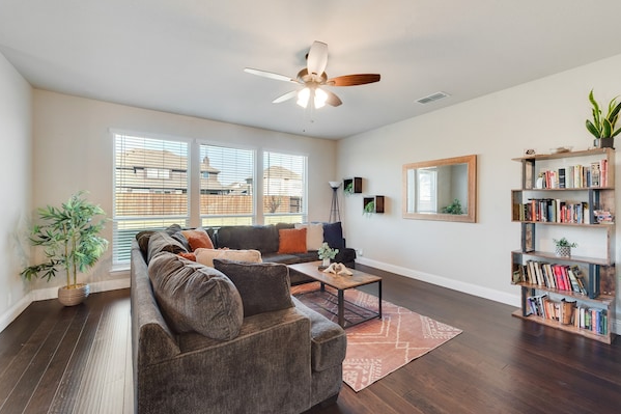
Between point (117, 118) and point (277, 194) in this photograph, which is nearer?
point (117, 118)

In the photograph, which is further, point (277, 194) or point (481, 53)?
point (277, 194)

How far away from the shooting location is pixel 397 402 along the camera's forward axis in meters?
1.83

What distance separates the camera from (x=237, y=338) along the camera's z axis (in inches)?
55.9

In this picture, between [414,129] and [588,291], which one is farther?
[414,129]

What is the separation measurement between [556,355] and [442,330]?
2.90 feet

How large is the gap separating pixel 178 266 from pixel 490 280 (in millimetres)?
3860

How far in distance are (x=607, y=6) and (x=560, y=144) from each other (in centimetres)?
146

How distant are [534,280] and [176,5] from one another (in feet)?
14.1

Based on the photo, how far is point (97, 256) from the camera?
356 cm

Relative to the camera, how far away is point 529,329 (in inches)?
113

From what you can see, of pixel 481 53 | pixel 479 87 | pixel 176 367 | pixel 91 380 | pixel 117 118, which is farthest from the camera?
pixel 117 118

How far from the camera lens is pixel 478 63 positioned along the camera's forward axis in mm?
2858

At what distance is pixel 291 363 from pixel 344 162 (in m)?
5.07

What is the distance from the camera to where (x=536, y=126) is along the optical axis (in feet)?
10.8

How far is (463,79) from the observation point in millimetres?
3223

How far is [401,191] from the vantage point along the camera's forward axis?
16.1ft

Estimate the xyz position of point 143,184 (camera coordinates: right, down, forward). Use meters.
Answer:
(-2.59, -0.36, 4.32)

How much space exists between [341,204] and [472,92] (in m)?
3.34

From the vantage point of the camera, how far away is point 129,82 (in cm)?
335

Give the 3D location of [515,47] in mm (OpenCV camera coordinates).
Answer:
(1908, -1485, 2547)

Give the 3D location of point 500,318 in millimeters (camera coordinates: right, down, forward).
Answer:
(2139, 1247, 3127)

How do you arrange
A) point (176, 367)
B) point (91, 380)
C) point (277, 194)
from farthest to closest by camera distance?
1. point (277, 194)
2. point (91, 380)
3. point (176, 367)
